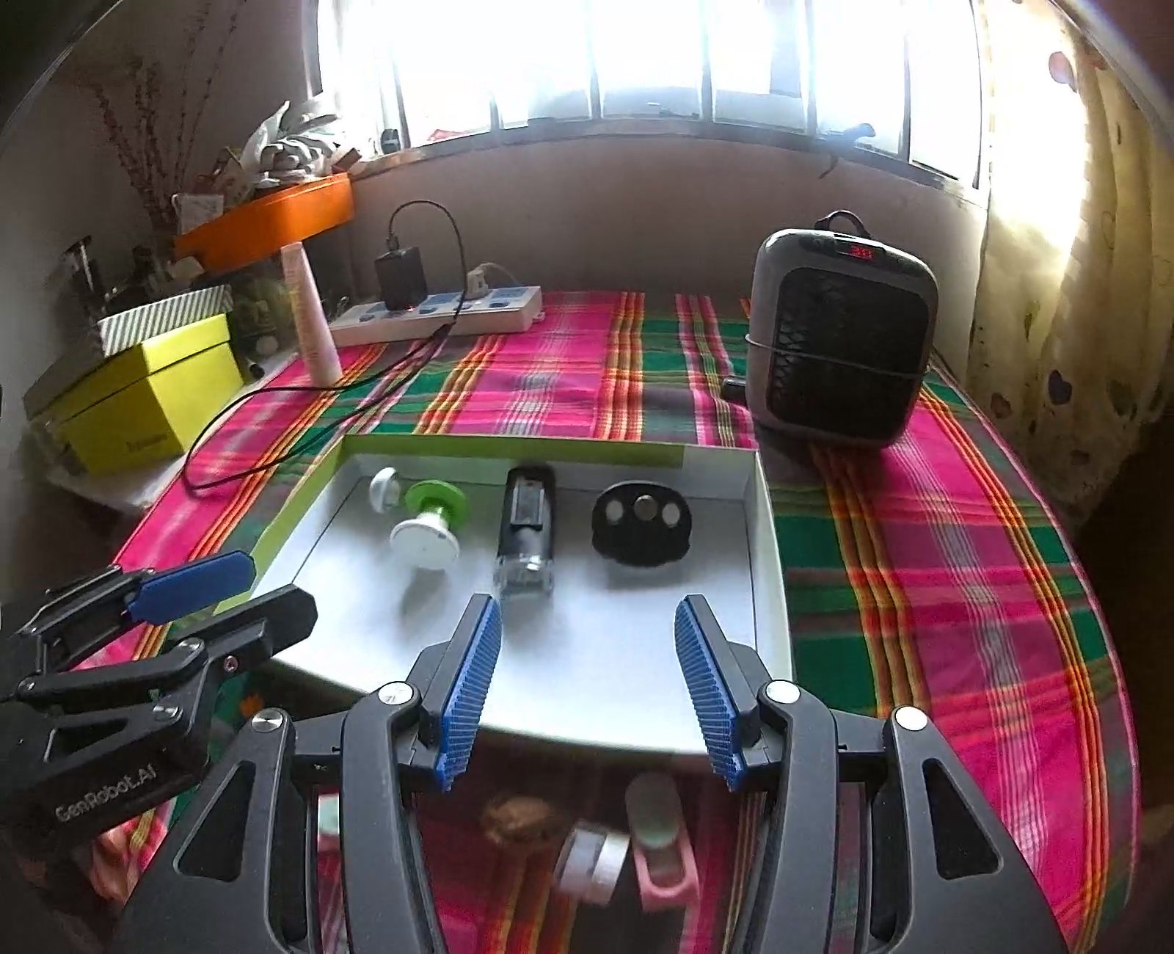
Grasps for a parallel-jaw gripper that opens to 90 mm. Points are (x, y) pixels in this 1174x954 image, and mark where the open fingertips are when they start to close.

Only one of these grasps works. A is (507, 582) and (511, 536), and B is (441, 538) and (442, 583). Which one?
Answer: B

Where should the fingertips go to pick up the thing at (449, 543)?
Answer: [[373, 559], [495, 558]]

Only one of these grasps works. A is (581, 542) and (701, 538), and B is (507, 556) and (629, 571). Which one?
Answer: A

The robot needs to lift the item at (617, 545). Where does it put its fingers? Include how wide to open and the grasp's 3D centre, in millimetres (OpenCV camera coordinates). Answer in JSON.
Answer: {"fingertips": [[576, 534], [704, 530]], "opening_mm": 63, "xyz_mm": [28, 19, 217]}

